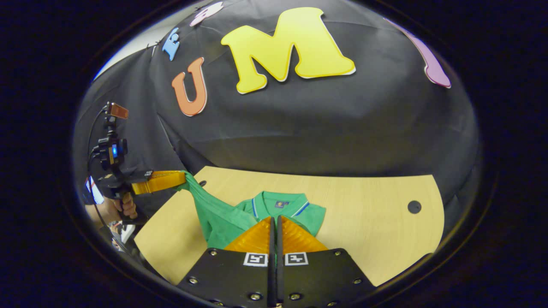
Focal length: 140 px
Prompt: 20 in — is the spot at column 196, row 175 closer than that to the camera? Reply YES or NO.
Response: NO.

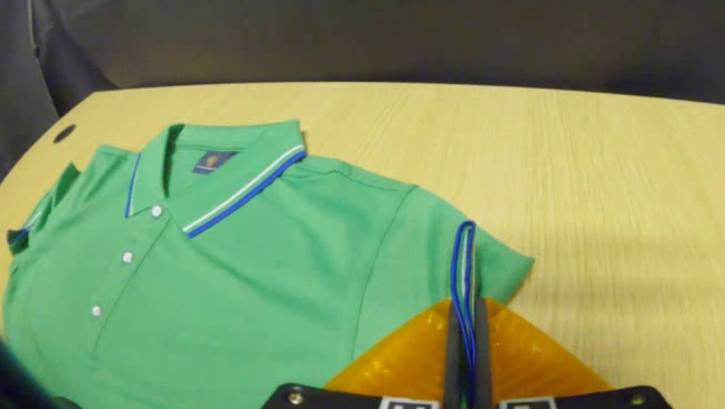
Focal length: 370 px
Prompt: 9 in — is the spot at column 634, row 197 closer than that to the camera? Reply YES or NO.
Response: YES.

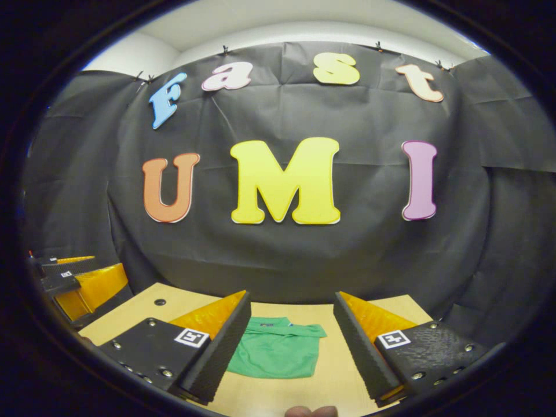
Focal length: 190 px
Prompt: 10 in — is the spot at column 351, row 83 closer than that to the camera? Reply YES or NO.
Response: NO.

